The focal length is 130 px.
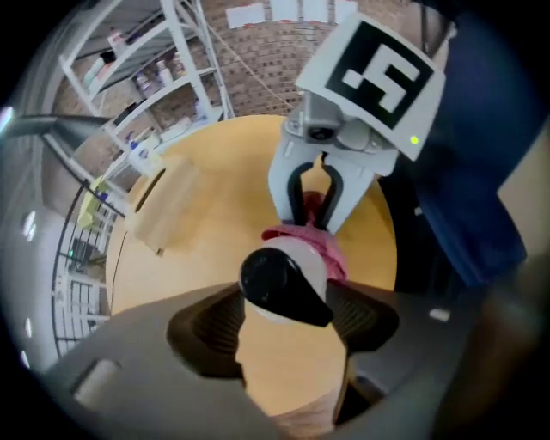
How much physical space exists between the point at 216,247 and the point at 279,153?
0.209 metres

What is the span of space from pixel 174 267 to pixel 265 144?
403mm

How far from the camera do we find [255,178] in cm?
30.0

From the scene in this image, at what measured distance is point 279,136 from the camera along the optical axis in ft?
1.225

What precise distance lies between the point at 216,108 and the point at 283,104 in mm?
707

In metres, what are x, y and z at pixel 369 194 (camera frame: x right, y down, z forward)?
(0.193, -0.052, 0.249)

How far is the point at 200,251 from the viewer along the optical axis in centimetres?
23.5

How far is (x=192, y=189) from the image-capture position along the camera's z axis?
0.300 metres

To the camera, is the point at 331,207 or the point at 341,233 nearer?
the point at 331,207

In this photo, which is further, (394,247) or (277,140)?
(277,140)

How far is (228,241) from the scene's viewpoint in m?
0.237

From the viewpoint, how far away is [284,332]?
16.4 centimetres

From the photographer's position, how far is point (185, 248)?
0.792 feet

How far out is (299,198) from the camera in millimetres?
147

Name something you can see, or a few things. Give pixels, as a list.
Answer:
- black pump [279,283]

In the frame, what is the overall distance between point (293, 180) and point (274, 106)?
5.227 feet

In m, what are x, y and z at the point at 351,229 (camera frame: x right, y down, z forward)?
(0.131, 0.021, 0.221)

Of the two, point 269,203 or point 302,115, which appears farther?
point 269,203
